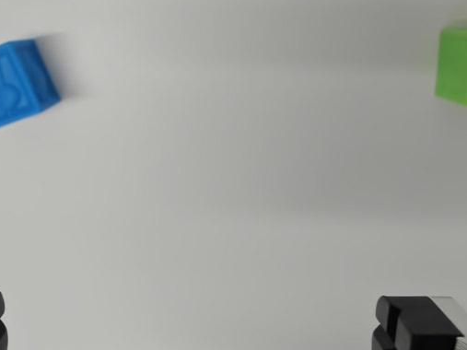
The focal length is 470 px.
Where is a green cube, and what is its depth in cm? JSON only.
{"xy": [461, 80], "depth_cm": 35.1}
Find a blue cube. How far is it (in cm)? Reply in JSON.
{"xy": [3, 84], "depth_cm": 35.1}
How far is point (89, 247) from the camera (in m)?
0.447
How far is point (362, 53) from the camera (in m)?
0.386
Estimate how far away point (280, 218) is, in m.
0.434
